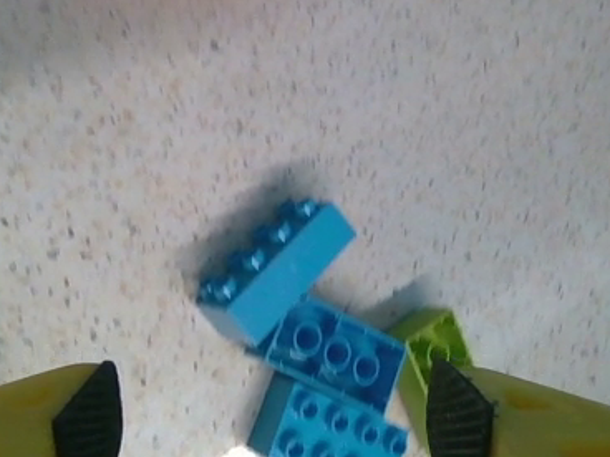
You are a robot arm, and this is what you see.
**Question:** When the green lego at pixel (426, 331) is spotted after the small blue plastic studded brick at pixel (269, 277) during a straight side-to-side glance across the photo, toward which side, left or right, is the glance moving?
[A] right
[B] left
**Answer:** A

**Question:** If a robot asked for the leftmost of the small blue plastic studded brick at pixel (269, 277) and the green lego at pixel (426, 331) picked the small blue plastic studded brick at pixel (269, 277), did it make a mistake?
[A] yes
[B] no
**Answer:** B

